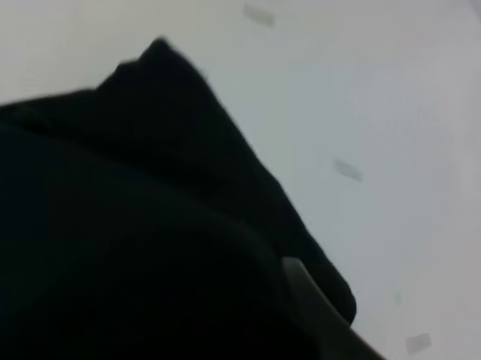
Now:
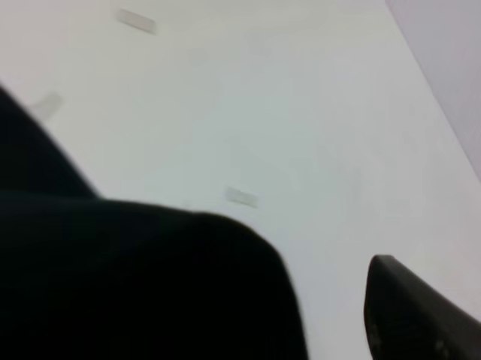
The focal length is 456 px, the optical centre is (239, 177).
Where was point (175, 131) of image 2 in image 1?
[292, 105]
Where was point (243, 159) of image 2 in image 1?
[347, 134]
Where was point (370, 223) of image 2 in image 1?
[462, 206]
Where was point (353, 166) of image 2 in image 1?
[446, 152]
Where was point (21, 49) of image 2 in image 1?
[179, 29]
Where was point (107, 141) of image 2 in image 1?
[241, 107]
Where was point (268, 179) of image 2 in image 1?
[369, 154]
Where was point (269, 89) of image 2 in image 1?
[370, 76]
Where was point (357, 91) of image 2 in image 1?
[450, 85]
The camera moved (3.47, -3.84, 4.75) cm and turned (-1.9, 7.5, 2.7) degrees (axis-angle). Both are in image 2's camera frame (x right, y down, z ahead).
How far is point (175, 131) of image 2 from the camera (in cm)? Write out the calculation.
In image 1: (292, 105)
Lens distortion: small
Corrected for the turn = (292, 105) rotated by (1.9, -7.5, -2.7) degrees = (228, 89)
Parallax in x = 228 − 175 = 53 px
Pixels from centre = 228 − 239 = -11 px
Depth = (focal length × move right − pixels from centre × move ahead) / parallax = (456 × 3.47 − (-11) × 4.75) / 53 = (1582.32 − (-52.25)) / 53 = 1634.57 / 53 = 30.8 cm
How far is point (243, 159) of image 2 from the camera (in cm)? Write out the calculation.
In image 1: (347, 134)
Lens distortion: small
Corrected for the turn = (347, 134) rotated by (1.9, -7.5, -2.7) degrees = (283, 116)
Parallax in y = 116 − 159 = -43 px
Pixels from centre = 116 − 177 = -61 px
Depth = (focal length × move down − pixels from centre × move ahead) / parallax = (456 × (-3.84) − (-61) × 4.75) / (-43) = (-1751.04 − (-289.75)) / (-43) = -1461.29 / (-43) = 34.0 cm
